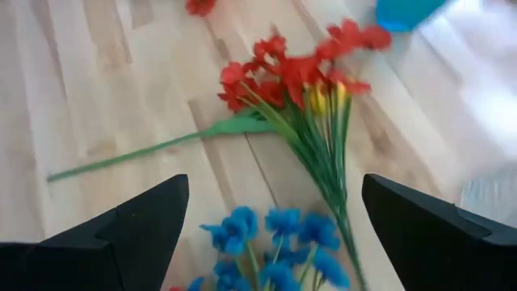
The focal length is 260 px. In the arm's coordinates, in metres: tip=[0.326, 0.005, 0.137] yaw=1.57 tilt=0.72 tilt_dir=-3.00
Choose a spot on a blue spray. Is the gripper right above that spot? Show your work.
Blue spray: pixel (281, 221)
Going straight down, the gripper lands at: (288, 213)
Gap right in the image: about -0.006 m
Gap up in the image: about -0.006 m
Image right, in the arm's axes = (cos(yaw), sin(yaw)) = (cos(1.57), sin(1.57)) = (0.001, 1.000)
Image up, in the arm's axes = (-sin(yaw), cos(yaw)) = (-1.000, 0.001)
Move = gap right * image right + gap up * image up = -0.006 * (0.001, 1.000) + (-0.006) * (-1.000, 0.001) = (0.006, -0.006) m
Target = tip + move = (0.326, 0.005) + (0.006, -0.006) = (0.332, -0.001) m
Length of the move = sqrt(0.006^2 + (-0.006)^2) = 0.008 m
Lined up (within 0.02 m)? 0.008 < 0.02, so yes
